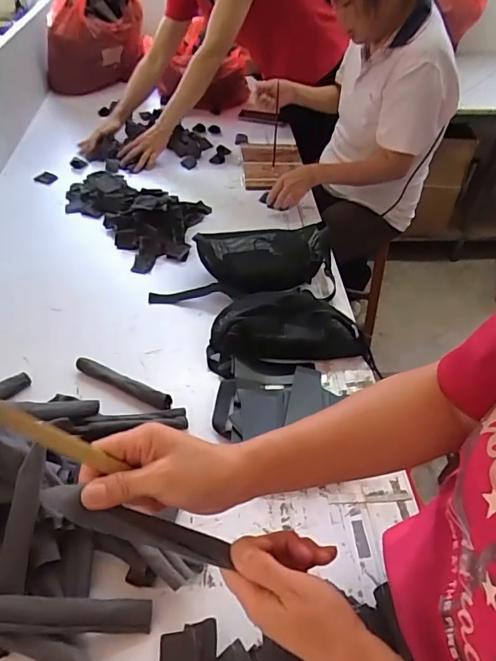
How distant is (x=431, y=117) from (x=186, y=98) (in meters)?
0.71

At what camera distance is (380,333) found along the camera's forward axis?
2159 millimetres

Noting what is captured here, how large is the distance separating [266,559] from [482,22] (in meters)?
2.64

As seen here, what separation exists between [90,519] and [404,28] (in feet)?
4.06

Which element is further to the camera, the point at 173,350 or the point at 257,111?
the point at 257,111

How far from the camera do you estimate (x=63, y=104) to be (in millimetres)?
1765

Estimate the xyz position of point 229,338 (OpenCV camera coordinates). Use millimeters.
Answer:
(-34, 14, 878)

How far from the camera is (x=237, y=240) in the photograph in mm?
1059

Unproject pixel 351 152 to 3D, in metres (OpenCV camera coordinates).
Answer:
(0.267, -0.458, 1.226)

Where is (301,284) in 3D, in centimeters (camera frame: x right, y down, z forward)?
(11.6, -10.1, 104.0)

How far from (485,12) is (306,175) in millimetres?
1667

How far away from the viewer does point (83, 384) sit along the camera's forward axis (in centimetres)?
82.1

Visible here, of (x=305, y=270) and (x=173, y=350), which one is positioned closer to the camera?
(x=173, y=350)

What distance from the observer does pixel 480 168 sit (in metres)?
2.10

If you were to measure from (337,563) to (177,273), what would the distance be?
0.67 metres

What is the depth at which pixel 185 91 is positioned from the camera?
138.1cm

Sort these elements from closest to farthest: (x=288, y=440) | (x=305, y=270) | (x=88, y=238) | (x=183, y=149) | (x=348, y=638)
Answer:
(x=348, y=638) < (x=288, y=440) < (x=305, y=270) < (x=88, y=238) < (x=183, y=149)

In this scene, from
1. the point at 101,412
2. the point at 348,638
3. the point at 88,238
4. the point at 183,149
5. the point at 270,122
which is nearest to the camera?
the point at 348,638

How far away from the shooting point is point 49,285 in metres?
1.07

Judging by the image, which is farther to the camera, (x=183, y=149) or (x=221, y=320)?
(x=183, y=149)

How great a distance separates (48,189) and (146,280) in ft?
1.55

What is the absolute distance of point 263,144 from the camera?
152.3 cm

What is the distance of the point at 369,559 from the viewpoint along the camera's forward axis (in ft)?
2.11
